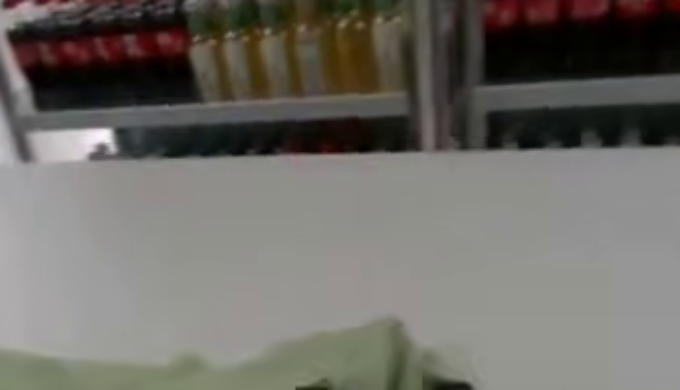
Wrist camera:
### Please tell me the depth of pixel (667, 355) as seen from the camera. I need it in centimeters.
31.8 centimeters.

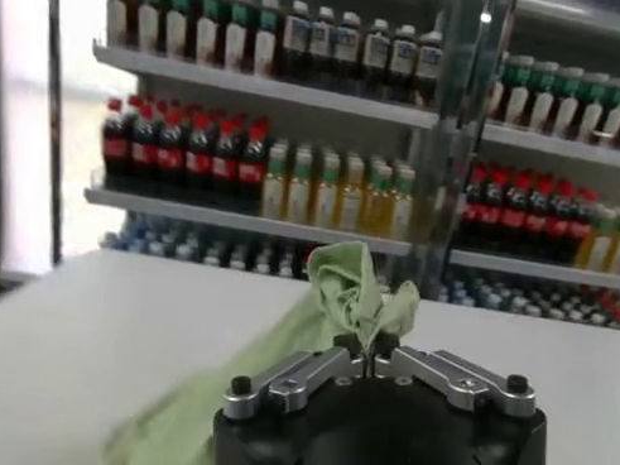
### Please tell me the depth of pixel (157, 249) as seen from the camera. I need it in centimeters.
120.7 centimeters.

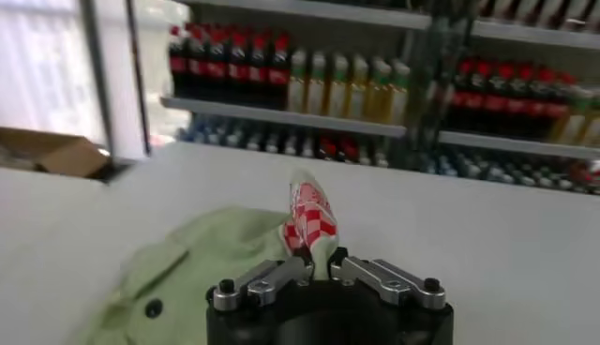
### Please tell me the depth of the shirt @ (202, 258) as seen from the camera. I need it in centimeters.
34.0 centimeters.

